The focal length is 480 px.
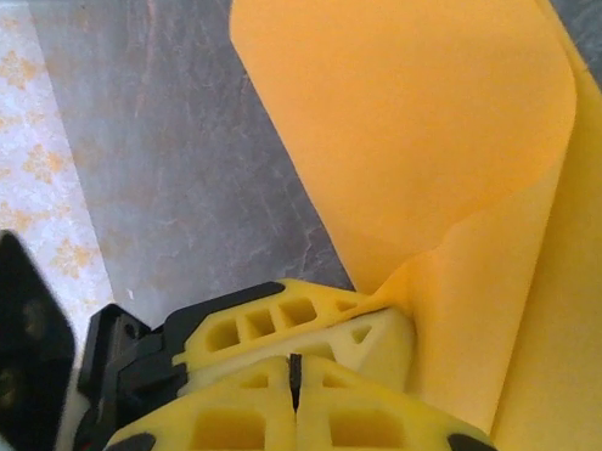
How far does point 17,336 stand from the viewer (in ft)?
0.354

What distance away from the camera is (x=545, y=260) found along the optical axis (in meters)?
0.102

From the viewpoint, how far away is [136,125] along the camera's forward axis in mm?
334

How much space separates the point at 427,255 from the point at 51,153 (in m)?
0.688

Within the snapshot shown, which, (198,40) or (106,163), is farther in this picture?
(106,163)

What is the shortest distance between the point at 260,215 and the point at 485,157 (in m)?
0.118

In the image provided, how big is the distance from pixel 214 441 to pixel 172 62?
217 millimetres

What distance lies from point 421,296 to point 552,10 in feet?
0.252

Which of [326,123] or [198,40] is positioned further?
[198,40]

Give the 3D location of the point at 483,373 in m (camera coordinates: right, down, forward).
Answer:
(0.046, 0.038, 0.122)

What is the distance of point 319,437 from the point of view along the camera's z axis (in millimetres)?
65

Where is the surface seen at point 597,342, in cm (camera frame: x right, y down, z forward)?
(6.0, 2.4, 9.7)

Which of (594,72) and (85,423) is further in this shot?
(85,423)

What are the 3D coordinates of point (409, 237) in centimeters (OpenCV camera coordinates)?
(3.1, 0.3, 13.5)

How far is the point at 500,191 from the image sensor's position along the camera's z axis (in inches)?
4.16

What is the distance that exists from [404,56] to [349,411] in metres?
0.085

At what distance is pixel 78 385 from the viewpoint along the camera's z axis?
153 mm

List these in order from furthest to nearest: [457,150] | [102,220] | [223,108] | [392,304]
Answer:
[102,220] > [223,108] > [392,304] > [457,150]

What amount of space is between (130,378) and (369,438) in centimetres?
8.8

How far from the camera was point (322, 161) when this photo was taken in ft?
0.522

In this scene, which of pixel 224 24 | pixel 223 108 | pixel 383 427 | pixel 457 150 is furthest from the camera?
pixel 223 108

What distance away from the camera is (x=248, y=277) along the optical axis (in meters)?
0.238

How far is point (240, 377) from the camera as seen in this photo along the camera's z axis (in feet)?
0.269
